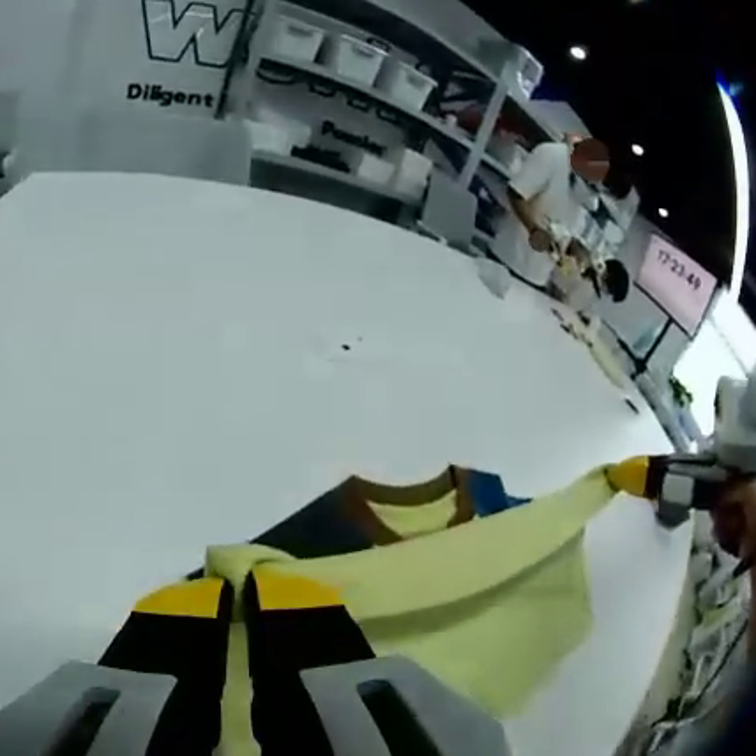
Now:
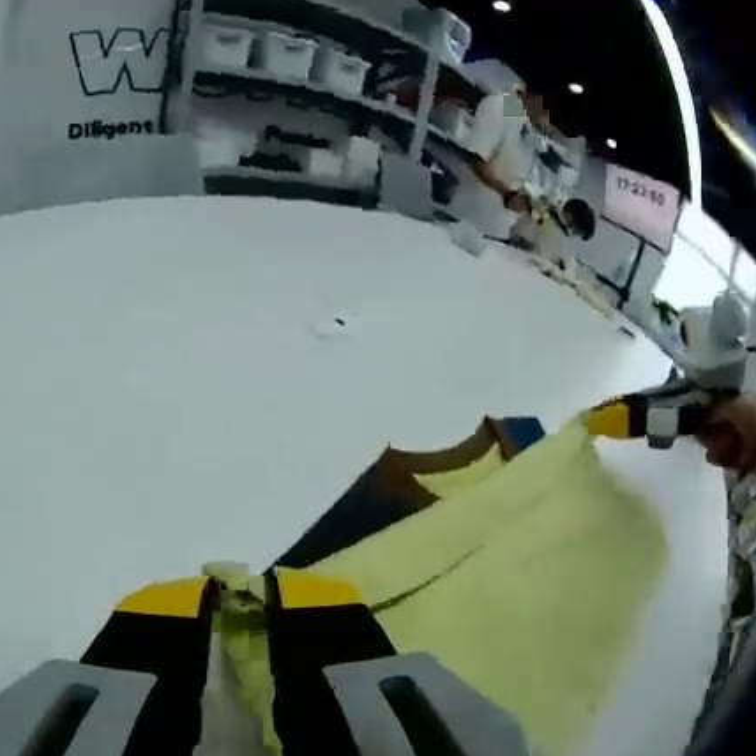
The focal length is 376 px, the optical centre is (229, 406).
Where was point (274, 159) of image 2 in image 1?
[325, 155]
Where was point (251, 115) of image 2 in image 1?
[311, 107]
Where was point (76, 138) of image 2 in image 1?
[134, 99]
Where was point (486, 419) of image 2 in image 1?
[450, 466]
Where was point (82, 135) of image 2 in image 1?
[140, 96]
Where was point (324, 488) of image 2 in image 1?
[294, 497]
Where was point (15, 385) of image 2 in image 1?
[48, 356]
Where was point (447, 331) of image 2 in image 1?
[446, 373]
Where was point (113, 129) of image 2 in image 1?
[172, 97]
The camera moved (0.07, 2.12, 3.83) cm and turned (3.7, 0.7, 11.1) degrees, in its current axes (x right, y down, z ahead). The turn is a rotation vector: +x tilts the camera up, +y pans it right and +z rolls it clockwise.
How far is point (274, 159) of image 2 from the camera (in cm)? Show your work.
Match in image 1: (325, 155)
Lens distortion: too large to triangulate
Depth ≈ 174.1 cm
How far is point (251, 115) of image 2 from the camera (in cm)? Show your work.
Match in image 1: (311, 107)
Lens distortion: too large to triangulate
Depth ≈ 192.1 cm
